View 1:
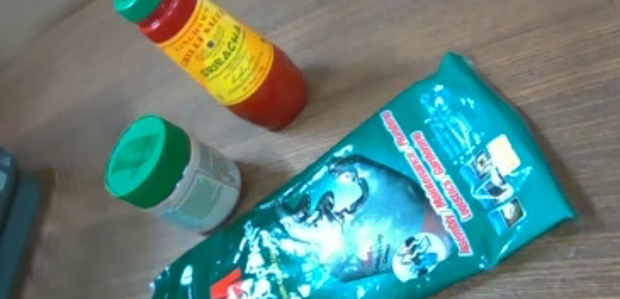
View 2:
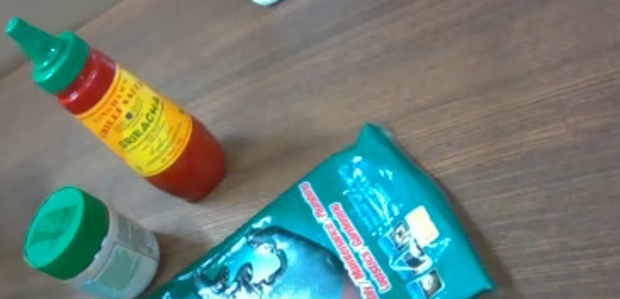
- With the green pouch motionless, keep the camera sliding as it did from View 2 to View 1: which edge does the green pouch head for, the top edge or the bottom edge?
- The top edge.
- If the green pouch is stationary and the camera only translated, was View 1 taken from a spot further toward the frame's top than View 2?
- No.
